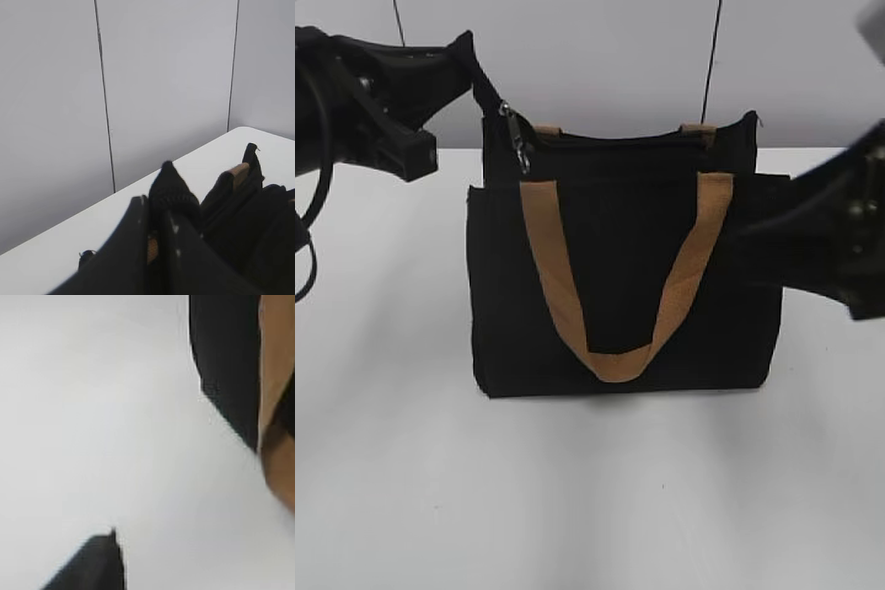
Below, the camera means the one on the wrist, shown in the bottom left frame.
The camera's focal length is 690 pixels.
> Point column 245, row 394 — depth? Give it in mm. A rough figure will do. Answer in JSON.
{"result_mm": 354}
> Point column 266, row 551 — depth? Give it in mm. A rough figure will do. Answer in JSON.
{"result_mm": 349}
> Point column 239, row 470 — depth? Give it in mm. A rough figure will do. Answer in JSON.
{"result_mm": 376}
> Point column 239, row 312 — depth? Give it in mm. A rough figure will do. Answer in JSON.
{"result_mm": 321}
> Point column 48, row 439 — depth? Give it in mm. A rough figure will do. Answer in JSON.
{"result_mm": 427}
> Point column 74, row 481 — depth? Give it in mm. A rough figure will do. Answer in JSON.
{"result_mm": 406}
> Give the 3D distance separating point column 74, row 481 and point column 239, row 312. Give it in mm. A rough figure will do. Answer in JSON.
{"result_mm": 146}
